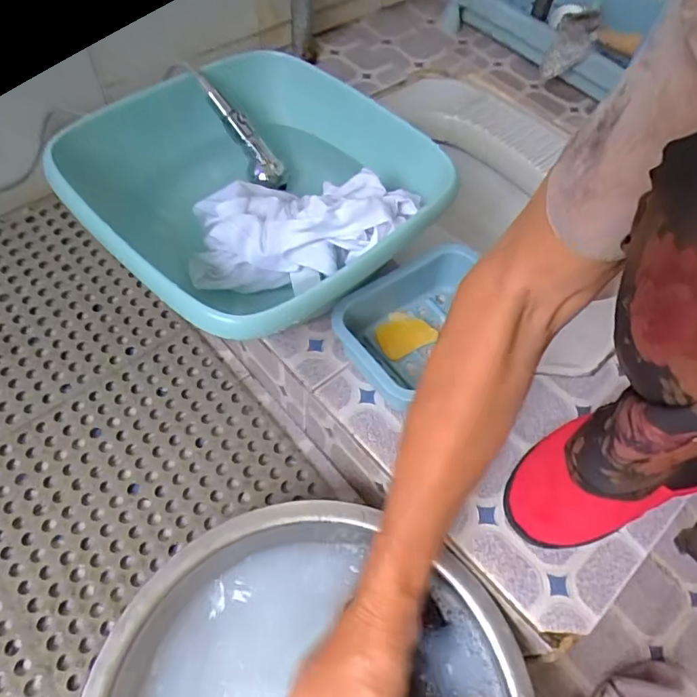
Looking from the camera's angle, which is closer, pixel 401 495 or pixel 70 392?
pixel 401 495

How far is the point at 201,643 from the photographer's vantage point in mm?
433

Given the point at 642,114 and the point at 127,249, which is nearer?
the point at 642,114

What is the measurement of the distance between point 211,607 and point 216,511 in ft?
0.356

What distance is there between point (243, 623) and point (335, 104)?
52.2 cm

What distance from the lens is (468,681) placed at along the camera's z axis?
413 millimetres

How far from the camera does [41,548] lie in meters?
0.504

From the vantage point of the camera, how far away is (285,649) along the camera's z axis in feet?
1.424

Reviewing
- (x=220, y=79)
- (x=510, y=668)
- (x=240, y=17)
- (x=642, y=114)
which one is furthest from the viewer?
(x=240, y=17)

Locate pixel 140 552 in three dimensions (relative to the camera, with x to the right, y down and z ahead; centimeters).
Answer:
(-20.0, 19.6, 50.8)

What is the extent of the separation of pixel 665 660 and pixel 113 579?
52.8 centimetres

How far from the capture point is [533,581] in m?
0.428

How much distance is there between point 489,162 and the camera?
758 mm

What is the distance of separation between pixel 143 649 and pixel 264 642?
9.7 centimetres

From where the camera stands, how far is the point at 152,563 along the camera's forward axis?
0.504 metres

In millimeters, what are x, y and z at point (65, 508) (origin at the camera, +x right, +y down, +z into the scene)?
(-280, 159, 524)

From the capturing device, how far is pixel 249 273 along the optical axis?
1.703 ft

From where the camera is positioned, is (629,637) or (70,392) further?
(70,392)

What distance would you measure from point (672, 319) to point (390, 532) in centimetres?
23.2

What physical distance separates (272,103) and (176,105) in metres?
0.105

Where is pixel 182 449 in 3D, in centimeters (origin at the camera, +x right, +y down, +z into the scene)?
(-17.8, 10.8, 56.7)

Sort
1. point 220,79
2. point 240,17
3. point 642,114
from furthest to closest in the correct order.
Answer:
point 240,17 > point 220,79 > point 642,114

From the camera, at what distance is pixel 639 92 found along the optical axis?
0.744ft
